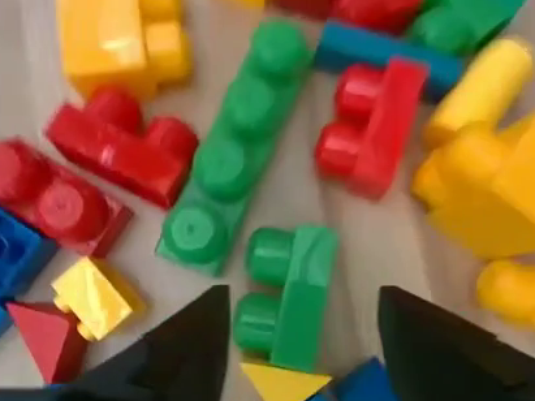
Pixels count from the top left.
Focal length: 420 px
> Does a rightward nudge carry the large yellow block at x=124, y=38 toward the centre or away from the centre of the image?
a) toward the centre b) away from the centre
a) toward the centre
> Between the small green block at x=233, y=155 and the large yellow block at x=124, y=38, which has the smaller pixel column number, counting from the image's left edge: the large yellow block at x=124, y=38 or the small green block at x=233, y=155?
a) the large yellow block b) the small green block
a) the large yellow block
